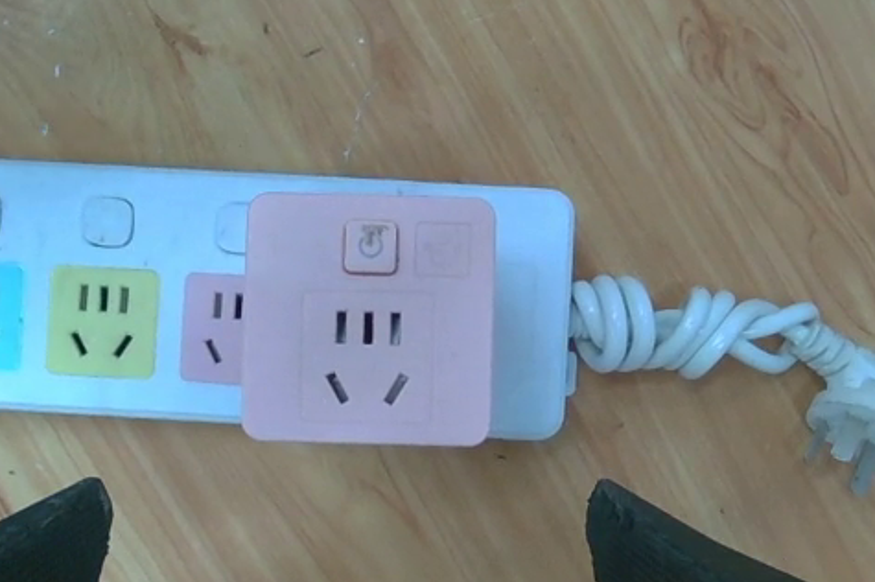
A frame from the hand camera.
**For someone facing the lens head-on, which arm, right or left, could reach the plug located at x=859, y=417 without crossing their body?**
left

**Suppose a robot must pull the plug, not push it, so it lines up with the image centre. Which side of the plug should the gripper hold, left or right?**
left

